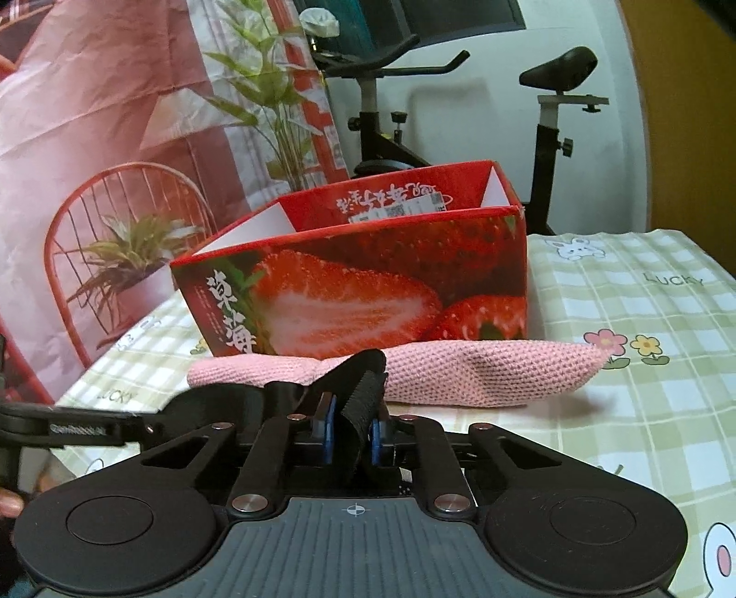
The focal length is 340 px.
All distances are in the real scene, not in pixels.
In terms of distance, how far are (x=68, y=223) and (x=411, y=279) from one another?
2.187ft

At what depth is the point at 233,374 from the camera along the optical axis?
0.278 meters

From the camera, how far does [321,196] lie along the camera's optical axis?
17.62 inches

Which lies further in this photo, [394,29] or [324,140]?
[394,29]

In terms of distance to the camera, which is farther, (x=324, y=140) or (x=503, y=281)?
(x=324, y=140)

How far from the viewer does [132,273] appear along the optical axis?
613mm

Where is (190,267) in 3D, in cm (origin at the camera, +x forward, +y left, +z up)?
(28.9, 15.0, 4.9)

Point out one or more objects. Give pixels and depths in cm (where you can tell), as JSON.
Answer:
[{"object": "checked tablecloth", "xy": [644, 414]}, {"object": "pink knitted cloth", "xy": [460, 373], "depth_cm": 21.2}, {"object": "glossy strawberry box", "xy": [368, 295], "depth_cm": 24.4}]

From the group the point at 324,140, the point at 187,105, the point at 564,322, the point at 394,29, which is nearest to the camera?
the point at 564,322

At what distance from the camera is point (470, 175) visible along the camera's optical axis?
370 millimetres

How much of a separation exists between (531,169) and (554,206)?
0.159 meters

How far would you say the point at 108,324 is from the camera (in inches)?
22.95

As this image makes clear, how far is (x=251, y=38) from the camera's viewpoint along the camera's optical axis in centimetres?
68.1

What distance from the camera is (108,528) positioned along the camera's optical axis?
0.040 m

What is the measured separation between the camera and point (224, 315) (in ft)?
1.009

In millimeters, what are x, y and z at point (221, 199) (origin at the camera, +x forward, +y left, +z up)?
(755, 319, 294)

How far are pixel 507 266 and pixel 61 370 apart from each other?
761 mm

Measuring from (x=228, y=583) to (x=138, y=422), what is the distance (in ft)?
0.602
